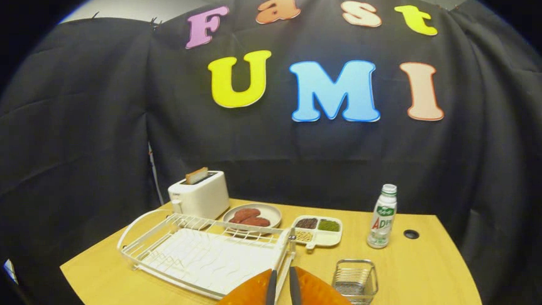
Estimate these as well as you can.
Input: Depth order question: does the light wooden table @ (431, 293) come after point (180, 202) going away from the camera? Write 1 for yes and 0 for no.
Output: 0
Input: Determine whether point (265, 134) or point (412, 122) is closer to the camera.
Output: point (412, 122)
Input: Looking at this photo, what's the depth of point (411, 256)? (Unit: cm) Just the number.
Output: 36.6
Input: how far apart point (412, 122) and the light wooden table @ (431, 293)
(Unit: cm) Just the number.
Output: 68.7
